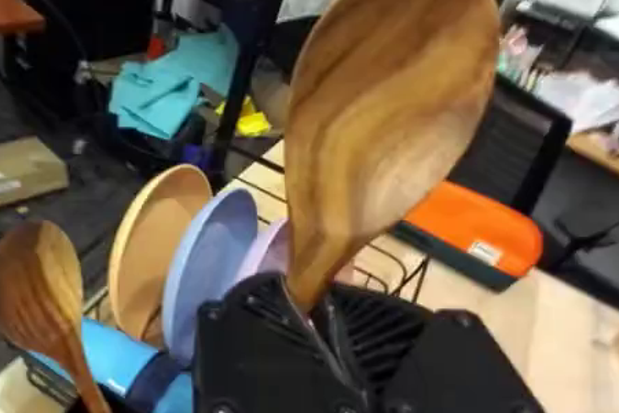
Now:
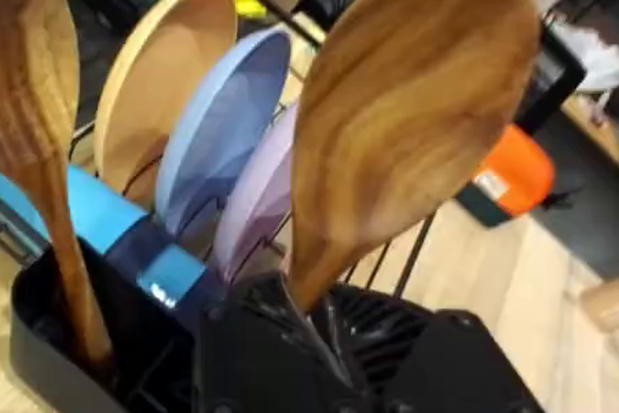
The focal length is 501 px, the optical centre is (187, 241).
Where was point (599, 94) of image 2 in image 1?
[610, 126]
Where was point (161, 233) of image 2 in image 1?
[173, 366]
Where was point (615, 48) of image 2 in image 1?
[612, 82]
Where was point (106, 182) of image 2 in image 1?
[124, 331]
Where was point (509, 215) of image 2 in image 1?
[514, 277]
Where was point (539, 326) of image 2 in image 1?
[574, 379]
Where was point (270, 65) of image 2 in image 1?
[238, 211]
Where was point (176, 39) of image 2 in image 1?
[164, 206]
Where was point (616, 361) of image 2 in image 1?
out of view
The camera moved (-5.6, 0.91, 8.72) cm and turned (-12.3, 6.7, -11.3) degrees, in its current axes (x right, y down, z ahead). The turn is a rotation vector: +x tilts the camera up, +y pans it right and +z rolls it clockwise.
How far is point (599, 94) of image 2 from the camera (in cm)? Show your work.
In image 1: (610, 126)
Lens distortion: small
Without the rotation = (610, 126) rotated by (12.3, -6.7, 11.3) degrees = (561, 102)
Disparity in x = 561 - 599 = -38 px
Pixels from centre = 561 - 187 = 374 px
Depth = (focal length * move right - pixels from centre * move ahead) / disparity = (501 * (-5.6) - 374 * 8.72) / (-38) = (-2805.6 - 3261.28) / (-38) = -6066.88 / (-38) = 159.7 cm
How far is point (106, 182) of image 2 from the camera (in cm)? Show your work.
In image 1: (124, 331)
Lens distortion: small
Without the rotation = (124, 331) rotated by (12.3, -6.7, 11.3) degrees = (59, 204)
Disparity in x = 59 - 106 = -47 px
Pixels from centre = 59 - 187 = -128 px
Depth = (focal length * move right - pixels from centre * move ahead) / disparity = (501 * (-5.6) - (-128) * 8.72) / (-47) = (-2805.6 - (-1116.16)) / (-47) = -1689.44 / (-47) = 35.9 cm
